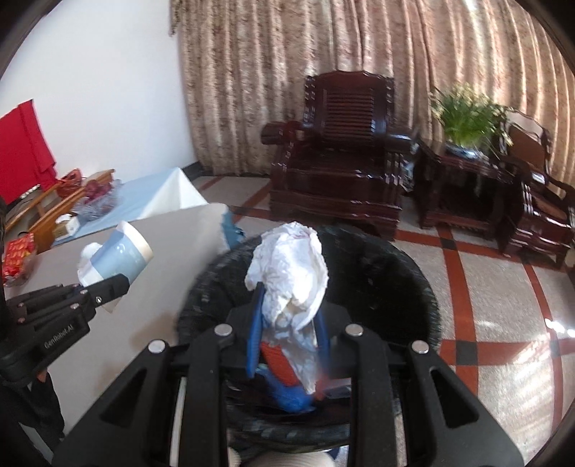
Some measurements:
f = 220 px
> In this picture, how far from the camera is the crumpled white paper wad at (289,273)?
0.10 m
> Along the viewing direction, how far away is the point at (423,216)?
1.25 m
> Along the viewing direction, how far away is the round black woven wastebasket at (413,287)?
0.27 m
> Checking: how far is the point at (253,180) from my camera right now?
2.15 m
